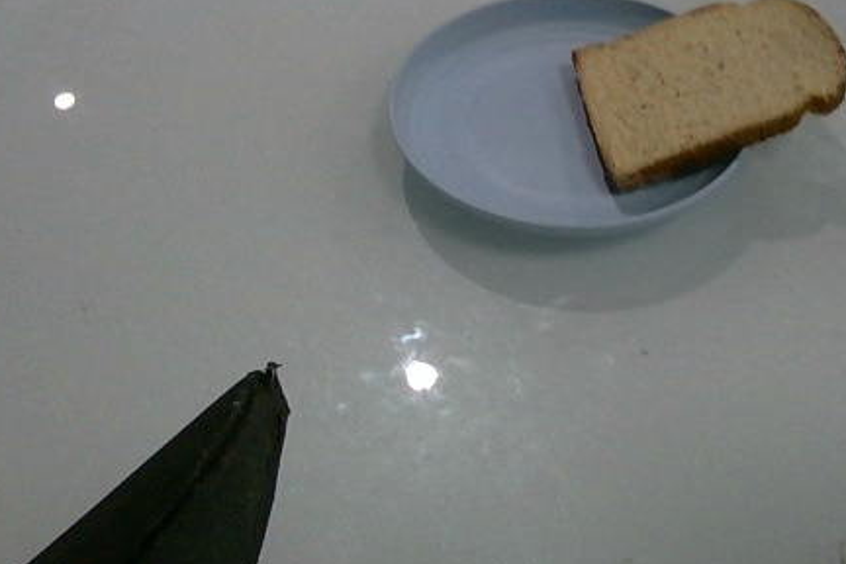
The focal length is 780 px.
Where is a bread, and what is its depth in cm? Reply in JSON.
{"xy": [713, 79], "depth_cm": 40.5}
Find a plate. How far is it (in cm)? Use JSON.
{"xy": [488, 118], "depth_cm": 44.9}
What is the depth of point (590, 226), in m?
0.37
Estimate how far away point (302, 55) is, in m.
0.51
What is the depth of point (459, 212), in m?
0.40
